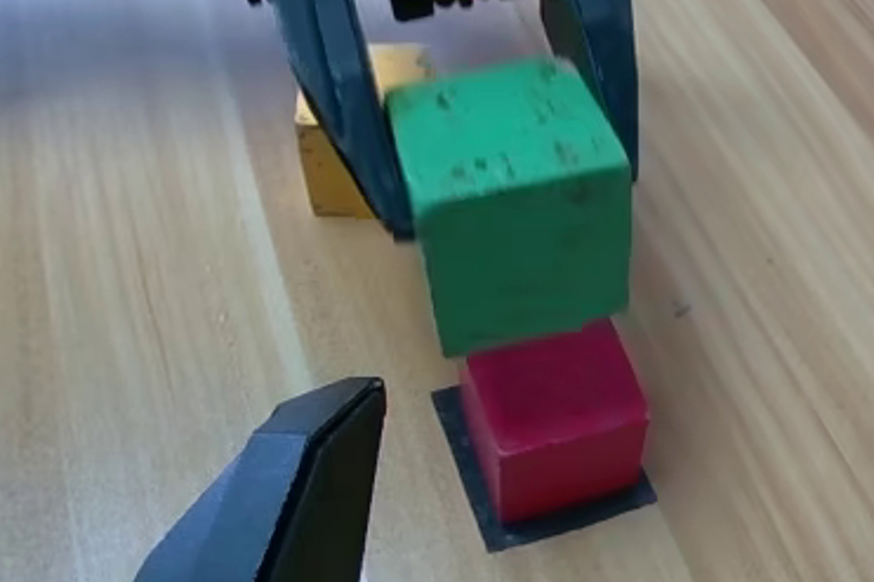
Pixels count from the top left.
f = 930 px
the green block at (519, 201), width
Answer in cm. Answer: Approx. 4.1cm.
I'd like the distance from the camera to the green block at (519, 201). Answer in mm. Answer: Approx. 170mm.
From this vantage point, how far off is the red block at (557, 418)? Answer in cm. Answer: Approx. 22.9cm.
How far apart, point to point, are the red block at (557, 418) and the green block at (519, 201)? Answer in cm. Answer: Approx. 7.3cm.
